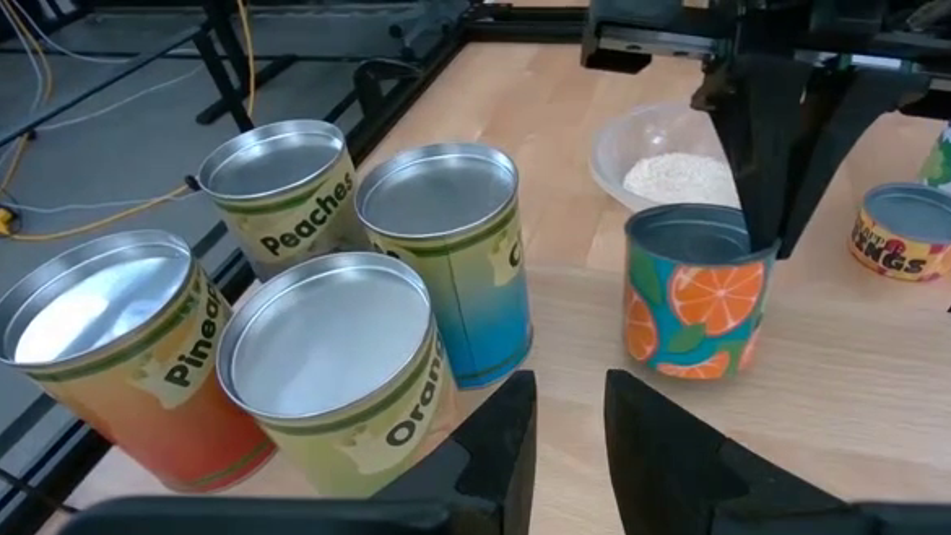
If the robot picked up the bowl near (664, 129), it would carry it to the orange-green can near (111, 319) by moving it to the left in the frame.
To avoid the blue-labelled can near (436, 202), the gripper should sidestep right.
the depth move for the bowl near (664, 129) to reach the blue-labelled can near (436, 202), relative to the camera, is closer
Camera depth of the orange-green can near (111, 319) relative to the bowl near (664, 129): closer.
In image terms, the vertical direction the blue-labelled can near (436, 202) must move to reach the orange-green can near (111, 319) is down.
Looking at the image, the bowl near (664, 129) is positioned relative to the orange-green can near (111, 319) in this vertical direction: up.
